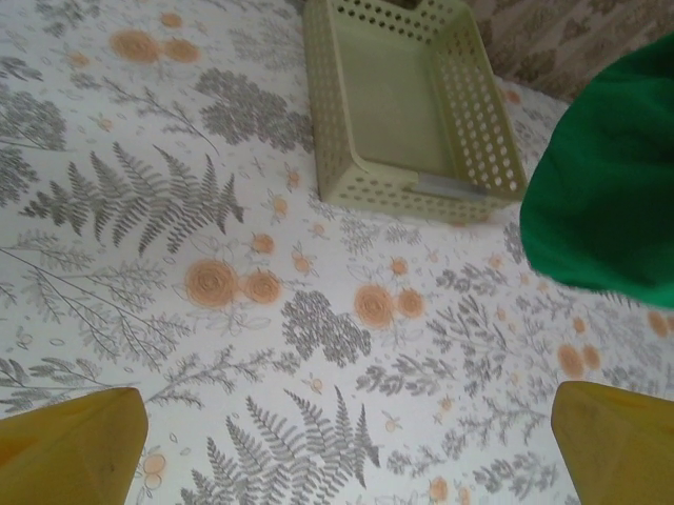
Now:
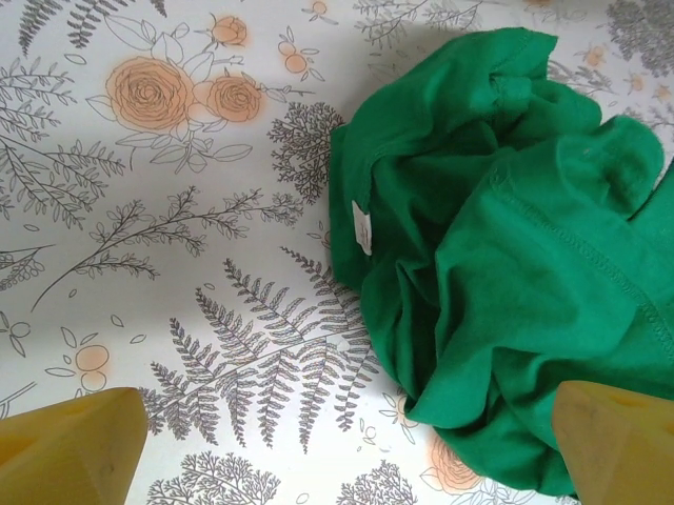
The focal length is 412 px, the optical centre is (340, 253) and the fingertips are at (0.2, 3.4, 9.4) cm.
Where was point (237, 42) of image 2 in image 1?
[266, 251]
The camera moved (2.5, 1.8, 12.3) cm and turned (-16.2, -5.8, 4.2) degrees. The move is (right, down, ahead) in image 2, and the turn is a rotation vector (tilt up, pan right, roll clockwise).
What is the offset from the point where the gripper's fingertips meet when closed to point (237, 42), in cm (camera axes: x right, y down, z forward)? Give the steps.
In image 1: (266, 251)
Lens distortion: small
Without the rotation = (266, 251) rotated by (16.2, 5.8, -4.2) degrees = (302, 136)
Disparity in y = 136 - 42 = 94 px
Pixels from centre = 136 - 253 = -117 px
Depth = (focal length * move down - pixels from centre * move ahead) / disparity = (412 * 1.8 - (-117) * 12.3) / 94 = (741.6 - (-1439.1)) / 94 = 2180.7 / 94 = 23.2 cm
Right of the camera ~ -5.9 cm
Down from the camera ~ -12.0 cm
Offset = (right, down, depth) - fingertips = (-5.9, -12.0, 23.2) - (0.2, 3.4, 9.4) = (-6.1, -15.4, 13.8) cm
Would the fingertips close on that exact spot? no
